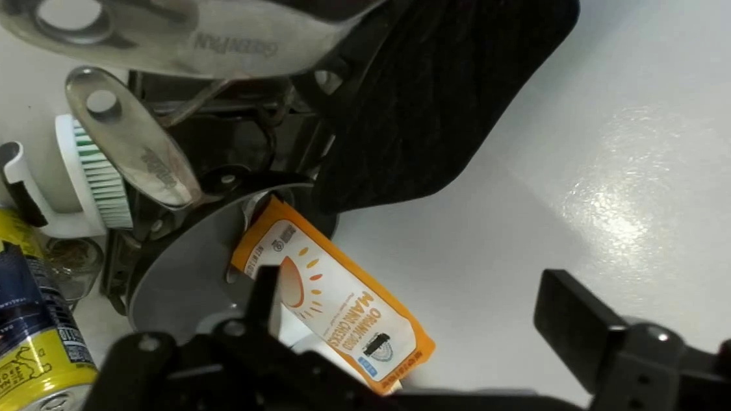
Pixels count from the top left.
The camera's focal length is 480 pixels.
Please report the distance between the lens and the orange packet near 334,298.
about 39.6 cm
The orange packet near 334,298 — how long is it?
about 18.9 cm
